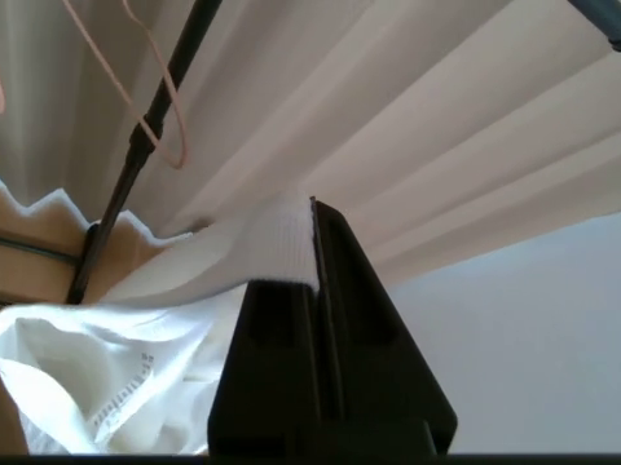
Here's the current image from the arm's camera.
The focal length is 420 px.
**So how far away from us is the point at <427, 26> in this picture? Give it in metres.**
0.576 metres

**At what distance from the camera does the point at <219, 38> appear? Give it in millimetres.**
622 millimetres

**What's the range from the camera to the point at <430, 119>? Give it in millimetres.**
735 millimetres

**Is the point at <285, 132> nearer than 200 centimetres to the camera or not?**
Yes

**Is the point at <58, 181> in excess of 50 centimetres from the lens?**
Yes

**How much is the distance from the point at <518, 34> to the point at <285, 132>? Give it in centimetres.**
39.4 centimetres

